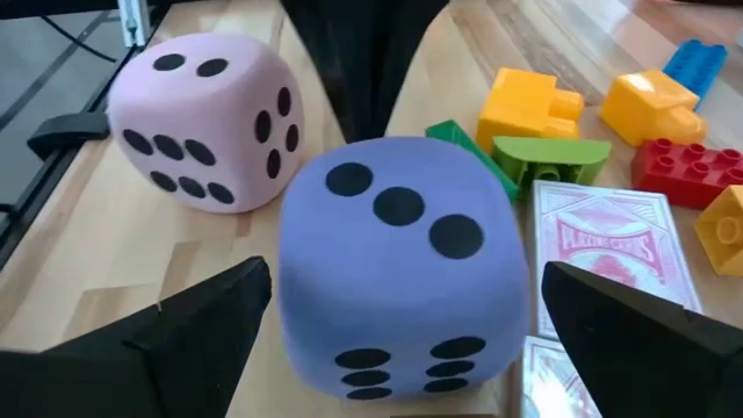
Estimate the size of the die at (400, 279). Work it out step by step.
True size ≈ 10.1 cm
Edge pixels: (378, 138), (420, 396)
Size in the image = √((420 − 378)² + (396 − 138)²) = 261 px
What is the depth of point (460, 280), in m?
0.11
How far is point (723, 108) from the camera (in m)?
0.27
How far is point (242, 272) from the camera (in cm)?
9.4
